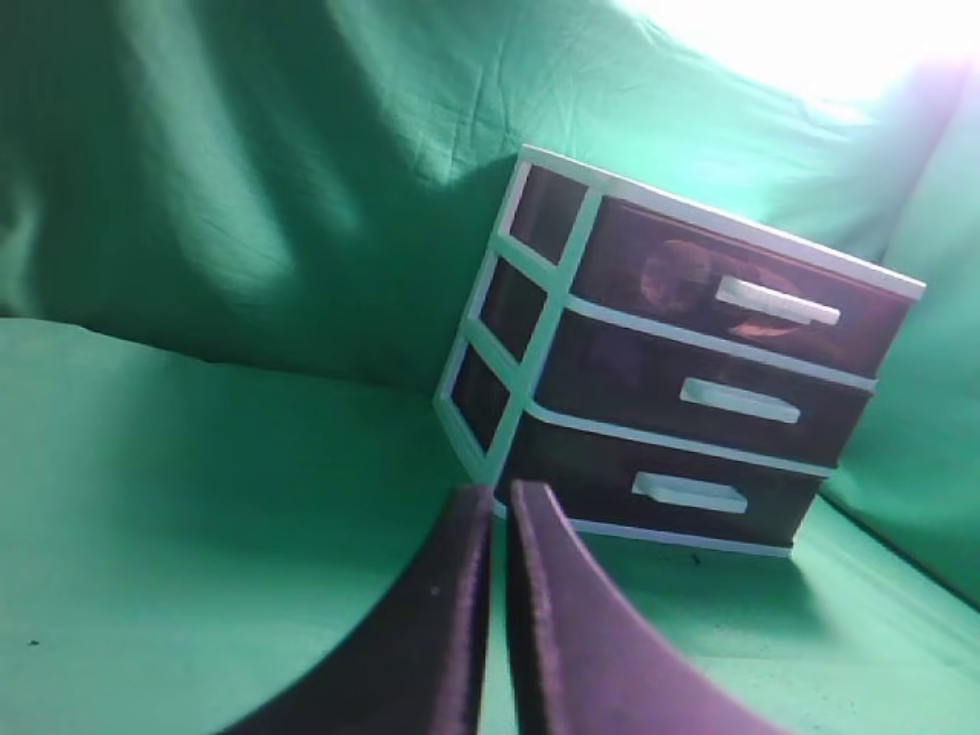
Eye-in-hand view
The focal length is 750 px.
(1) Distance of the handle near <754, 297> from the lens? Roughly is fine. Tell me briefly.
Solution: Approximately 0.60 meters.
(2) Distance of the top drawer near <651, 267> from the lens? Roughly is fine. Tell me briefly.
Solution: Approximately 0.58 meters.
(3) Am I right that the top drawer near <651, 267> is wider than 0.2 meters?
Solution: No
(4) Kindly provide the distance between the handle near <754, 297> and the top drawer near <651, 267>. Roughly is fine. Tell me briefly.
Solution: roughly 0.09 meters
